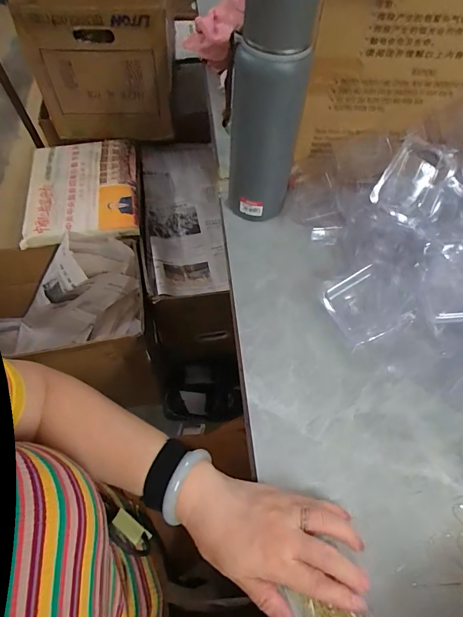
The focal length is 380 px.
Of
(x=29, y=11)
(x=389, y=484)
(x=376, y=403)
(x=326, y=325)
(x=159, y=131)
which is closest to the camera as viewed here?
(x=389, y=484)

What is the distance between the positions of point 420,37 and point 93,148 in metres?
0.89

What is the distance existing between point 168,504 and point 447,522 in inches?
10.41

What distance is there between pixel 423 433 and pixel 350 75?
0.43 m

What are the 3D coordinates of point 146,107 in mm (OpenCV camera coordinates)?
(-234, -556, 1040)

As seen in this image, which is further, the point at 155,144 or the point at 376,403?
the point at 155,144

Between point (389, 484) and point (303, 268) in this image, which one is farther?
point (303, 268)

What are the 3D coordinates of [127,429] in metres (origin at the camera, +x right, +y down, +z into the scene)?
(-0.101, 0.117, 0.362)

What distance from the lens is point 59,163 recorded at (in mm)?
1024

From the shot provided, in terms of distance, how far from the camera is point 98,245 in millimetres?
925

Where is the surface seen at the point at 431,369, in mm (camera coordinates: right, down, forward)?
(232, 70, 435)

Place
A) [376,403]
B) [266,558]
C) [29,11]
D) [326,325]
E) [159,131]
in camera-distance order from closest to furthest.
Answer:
[266,558] → [376,403] → [326,325] → [29,11] → [159,131]

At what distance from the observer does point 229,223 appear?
0.54 m

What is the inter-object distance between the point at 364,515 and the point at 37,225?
35.68 inches

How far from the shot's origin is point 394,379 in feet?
1.42

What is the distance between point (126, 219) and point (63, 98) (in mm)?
396

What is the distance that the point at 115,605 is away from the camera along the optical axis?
1.077 feet

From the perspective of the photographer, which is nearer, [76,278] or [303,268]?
[303,268]

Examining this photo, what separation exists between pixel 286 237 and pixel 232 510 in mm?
347

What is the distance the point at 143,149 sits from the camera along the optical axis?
1.16m

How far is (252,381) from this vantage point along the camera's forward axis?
418mm

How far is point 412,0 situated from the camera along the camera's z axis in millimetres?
392

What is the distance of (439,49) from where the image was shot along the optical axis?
0.43 metres
